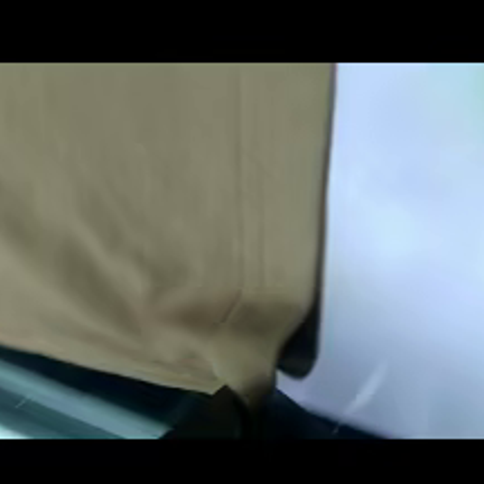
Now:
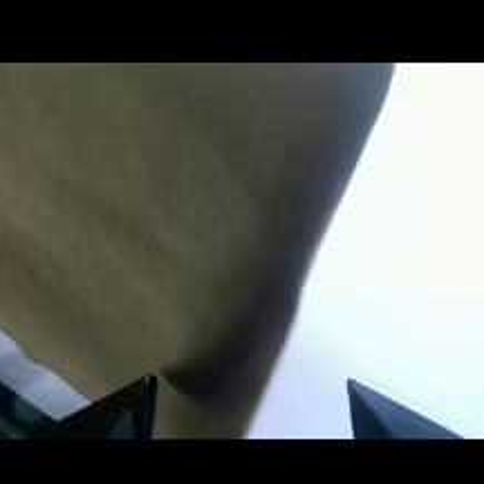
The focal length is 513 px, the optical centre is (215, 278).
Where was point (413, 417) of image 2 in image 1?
on the gripper
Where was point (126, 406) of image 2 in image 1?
on the gripper
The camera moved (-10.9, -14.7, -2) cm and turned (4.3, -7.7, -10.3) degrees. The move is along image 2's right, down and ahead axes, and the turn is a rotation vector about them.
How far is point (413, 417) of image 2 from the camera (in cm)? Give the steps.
Match in image 1: it moves with the camera, so can't triangulate
Depth by eye ≈ 15.0 cm
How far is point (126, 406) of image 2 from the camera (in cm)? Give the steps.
Match in image 1: it moves with the camera, so can't triangulate
Depth by eye ≈ 16.1 cm
